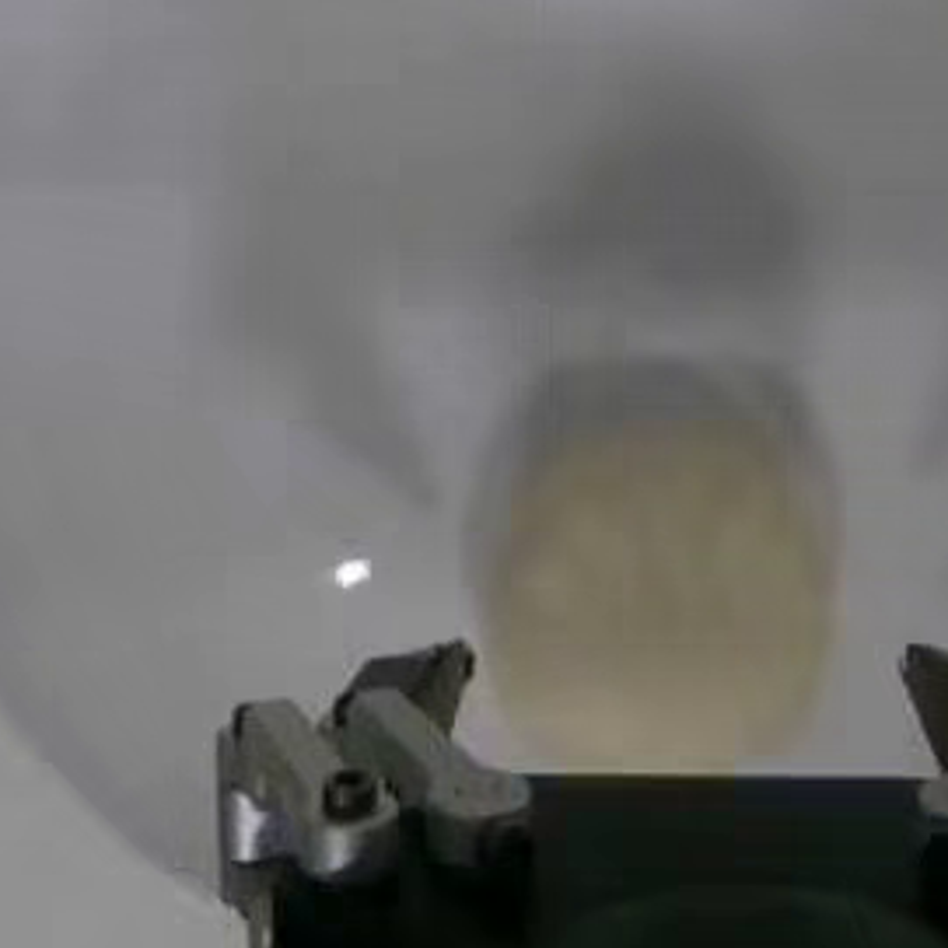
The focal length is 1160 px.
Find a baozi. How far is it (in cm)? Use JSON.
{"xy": [659, 564], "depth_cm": 26.9}
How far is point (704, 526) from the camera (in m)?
0.270
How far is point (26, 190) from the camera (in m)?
0.243
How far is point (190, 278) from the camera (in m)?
0.251
